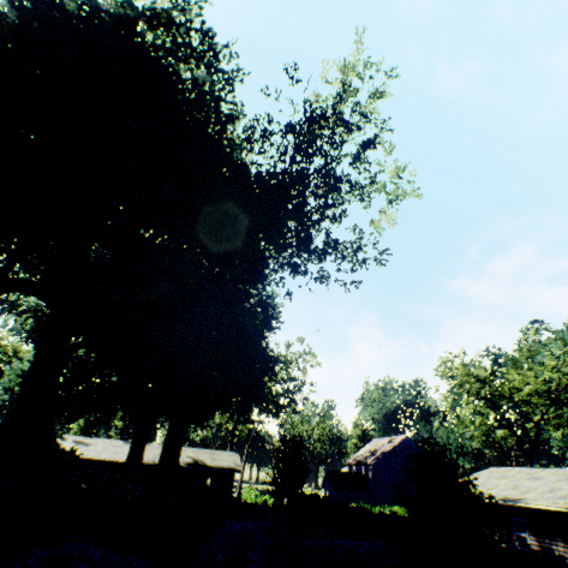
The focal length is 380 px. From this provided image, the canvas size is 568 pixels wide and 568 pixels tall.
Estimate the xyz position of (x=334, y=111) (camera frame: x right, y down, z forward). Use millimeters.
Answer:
(2354, -7874, 17933)

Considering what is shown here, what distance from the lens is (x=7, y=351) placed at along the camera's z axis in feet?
174

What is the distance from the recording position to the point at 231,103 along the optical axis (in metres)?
23.3

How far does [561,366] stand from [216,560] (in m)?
41.5

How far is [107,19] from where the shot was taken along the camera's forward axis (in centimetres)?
1974

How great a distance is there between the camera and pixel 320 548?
1041 centimetres

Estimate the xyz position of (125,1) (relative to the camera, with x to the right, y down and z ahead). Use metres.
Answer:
(-7.60, -13.60, 19.79)

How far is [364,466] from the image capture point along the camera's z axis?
53562 mm

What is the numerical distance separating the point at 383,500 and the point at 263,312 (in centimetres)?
3357

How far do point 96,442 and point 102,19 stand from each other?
43872 millimetres

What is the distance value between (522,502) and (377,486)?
34218mm

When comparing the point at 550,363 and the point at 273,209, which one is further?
the point at 550,363

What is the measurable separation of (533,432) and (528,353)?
1447 centimetres

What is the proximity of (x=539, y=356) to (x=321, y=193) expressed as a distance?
7129 cm

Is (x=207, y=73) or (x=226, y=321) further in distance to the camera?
(x=226, y=321)

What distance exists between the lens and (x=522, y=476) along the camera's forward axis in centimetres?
2540

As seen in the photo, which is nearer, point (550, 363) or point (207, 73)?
point (207, 73)

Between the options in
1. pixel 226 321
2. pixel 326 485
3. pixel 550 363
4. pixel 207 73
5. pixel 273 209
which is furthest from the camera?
pixel 326 485

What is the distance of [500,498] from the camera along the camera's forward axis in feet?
71.1

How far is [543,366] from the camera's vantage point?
130 feet

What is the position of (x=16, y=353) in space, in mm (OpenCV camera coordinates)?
(-35912, 9476, 53190)

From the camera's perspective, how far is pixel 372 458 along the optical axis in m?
53.2

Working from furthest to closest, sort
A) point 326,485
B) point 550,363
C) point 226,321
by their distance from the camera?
point 326,485, point 550,363, point 226,321
